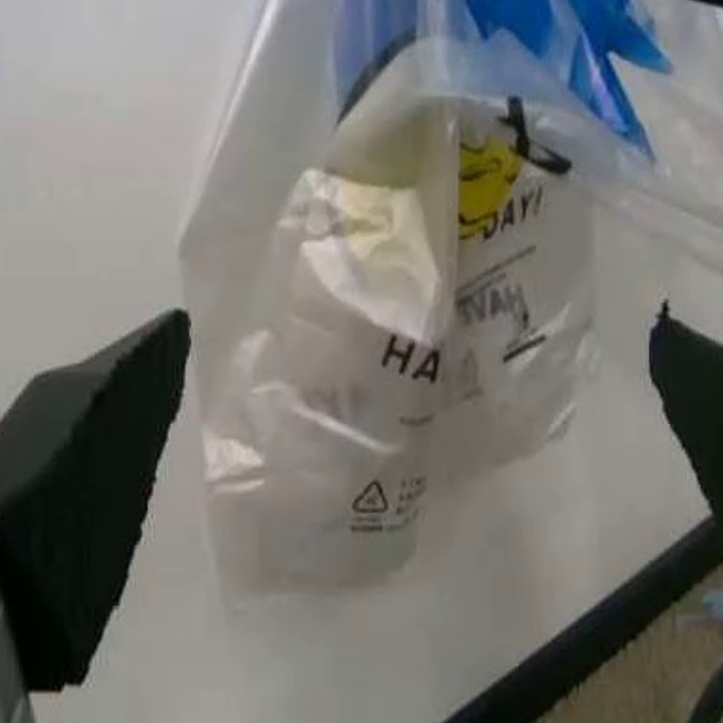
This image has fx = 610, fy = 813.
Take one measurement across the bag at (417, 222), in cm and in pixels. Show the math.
True size: about 31.6 cm
Edge pixels: (269, 3), (559, 432)
Size in the image = sqrt((559 - 269)^2 + (432 - 3)^2) = 518 px
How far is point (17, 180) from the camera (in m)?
0.26
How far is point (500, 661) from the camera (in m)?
0.49
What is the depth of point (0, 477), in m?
0.08
